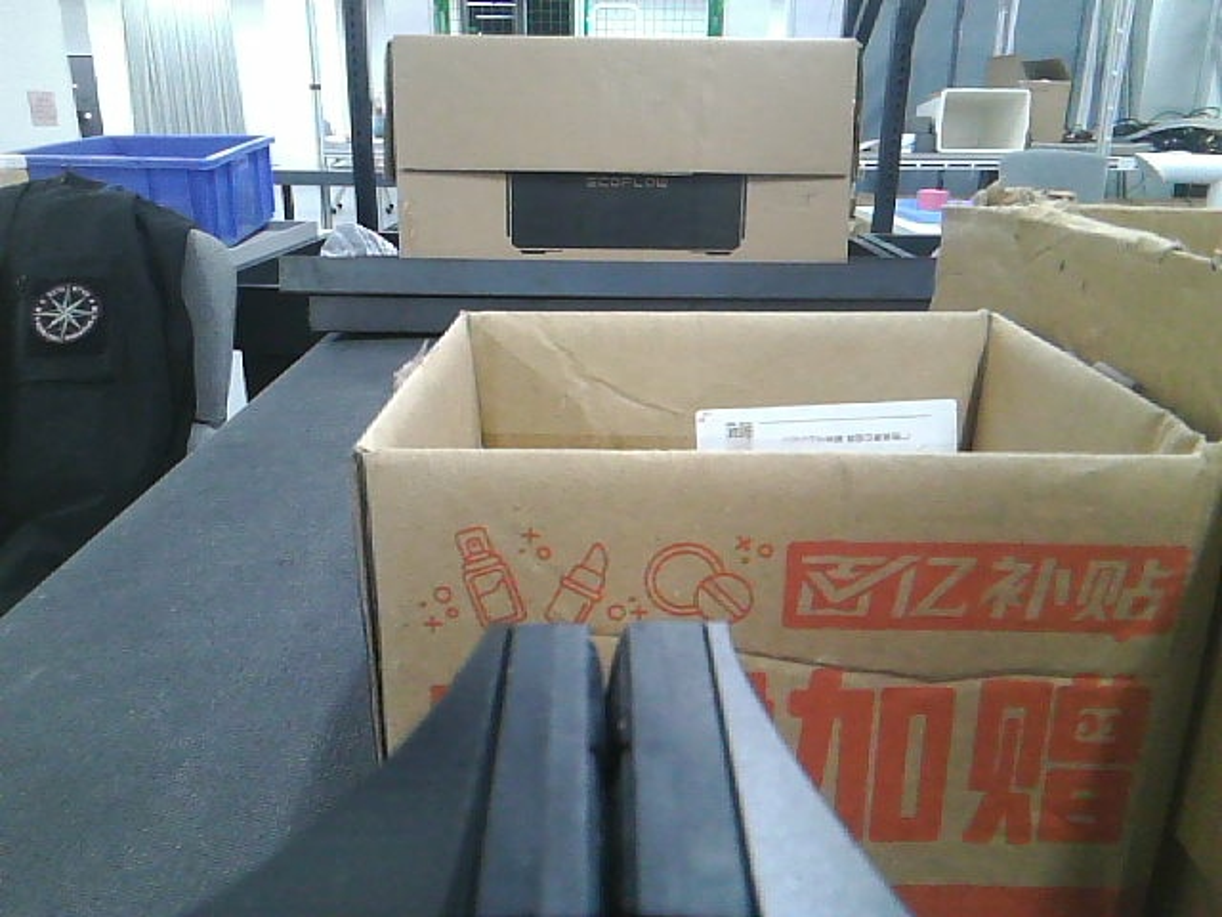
**Question:** To grasp the dark label at column 627, row 216, what opening width is needed? Answer in a sentence.
**Answer:** The dark label at column 627, row 216 is approximately 7.7 centimetres in width.

**Question:** Can you estimate how far the chair at column 96, row 365 is from the dark label at column 627, row 216? Answer in a sentence.
**Answer:** The 3D distance between the dark label at column 627, row 216 and the chair at column 96, row 365 comes to 57.6 centimetres.

**Question:** What does the dark label at column 627, row 216 measure lengthwise? Answer in a sentence.
**Answer:** Lengthwise, the dark label at column 627, row 216 comes in at around 26.0 centimetres.

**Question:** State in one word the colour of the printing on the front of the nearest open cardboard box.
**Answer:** Red

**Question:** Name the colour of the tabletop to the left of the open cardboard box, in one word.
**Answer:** Black

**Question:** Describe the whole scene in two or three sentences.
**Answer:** A closed black gripper points toward an open cardboard box with Chinese characters and cosmetics drawings printed on its front, and a white card-like item is visible inside. Behind it, a closed cardboard box sits on a dark raised ledge, with a blue plastic bin to the left and another cardboard box to the right. A dark garment with a round star-like emblem hangs over a grey chair on the left, and shelves with assorted items fill the background.

